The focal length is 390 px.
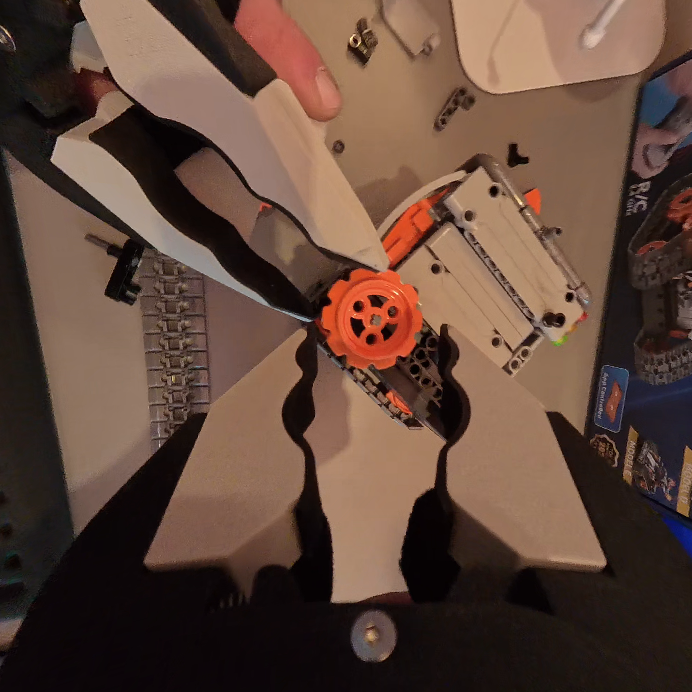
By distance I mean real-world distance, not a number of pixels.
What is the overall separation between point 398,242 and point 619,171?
246mm

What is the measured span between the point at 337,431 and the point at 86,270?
195 millimetres

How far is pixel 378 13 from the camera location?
26.7 centimetres

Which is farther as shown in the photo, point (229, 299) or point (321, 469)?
point (321, 469)

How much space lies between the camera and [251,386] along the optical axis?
0.335 feet

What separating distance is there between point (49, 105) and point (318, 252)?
0.168m

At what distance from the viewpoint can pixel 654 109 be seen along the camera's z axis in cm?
28.2

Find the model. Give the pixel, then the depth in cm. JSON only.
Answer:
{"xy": [482, 269], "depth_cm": 18.5}

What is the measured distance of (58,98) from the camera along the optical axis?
130mm

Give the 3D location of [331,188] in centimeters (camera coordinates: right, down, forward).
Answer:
(-0.4, -4.7, 12.1)

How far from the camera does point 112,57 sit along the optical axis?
0.357 feet

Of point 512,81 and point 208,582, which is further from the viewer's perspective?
point 512,81

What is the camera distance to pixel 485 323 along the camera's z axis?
0.188 m

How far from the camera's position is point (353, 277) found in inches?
5.92

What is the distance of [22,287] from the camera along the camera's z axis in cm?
25.4

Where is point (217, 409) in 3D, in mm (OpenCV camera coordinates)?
(-30, 16, 94)

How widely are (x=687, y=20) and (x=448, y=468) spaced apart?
16.90 inches

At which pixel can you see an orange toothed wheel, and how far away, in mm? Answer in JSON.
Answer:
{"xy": [368, 317], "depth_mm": 150}
